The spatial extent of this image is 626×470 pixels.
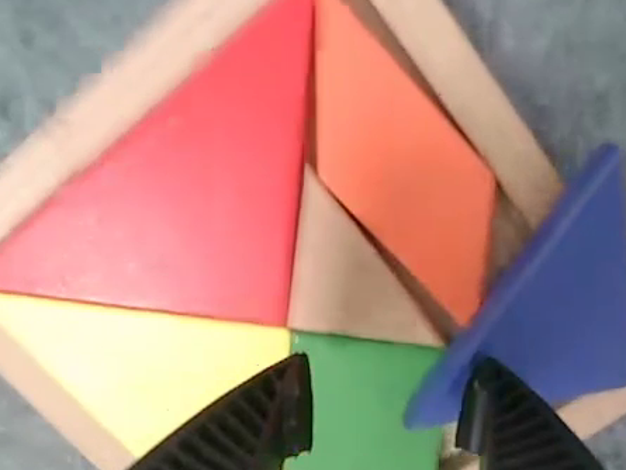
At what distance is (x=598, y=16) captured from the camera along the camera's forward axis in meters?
0.123

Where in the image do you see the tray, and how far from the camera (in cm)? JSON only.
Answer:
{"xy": [110, 117], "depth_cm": 13.8}

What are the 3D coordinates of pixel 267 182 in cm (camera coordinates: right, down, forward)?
(-1.0, -1.1, 13.8)

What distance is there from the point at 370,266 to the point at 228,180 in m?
0.036

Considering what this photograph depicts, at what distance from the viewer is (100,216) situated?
144mm

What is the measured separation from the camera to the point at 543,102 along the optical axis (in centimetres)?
12.9

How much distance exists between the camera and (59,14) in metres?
0.135

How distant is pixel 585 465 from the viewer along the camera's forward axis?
3.66 inches

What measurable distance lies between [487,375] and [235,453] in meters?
0.049

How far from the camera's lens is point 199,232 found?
14.2cm

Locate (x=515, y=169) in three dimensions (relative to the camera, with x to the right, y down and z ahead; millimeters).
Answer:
(41, -13, 129)

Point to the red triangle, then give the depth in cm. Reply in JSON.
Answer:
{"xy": [180, 193], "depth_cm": 14.1}

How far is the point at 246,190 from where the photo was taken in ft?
0.455

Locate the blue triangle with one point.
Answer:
(559, 304)

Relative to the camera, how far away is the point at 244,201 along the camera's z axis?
139mm

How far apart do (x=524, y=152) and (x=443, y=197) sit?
1.8 centimetres

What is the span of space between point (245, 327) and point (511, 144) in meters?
0.070
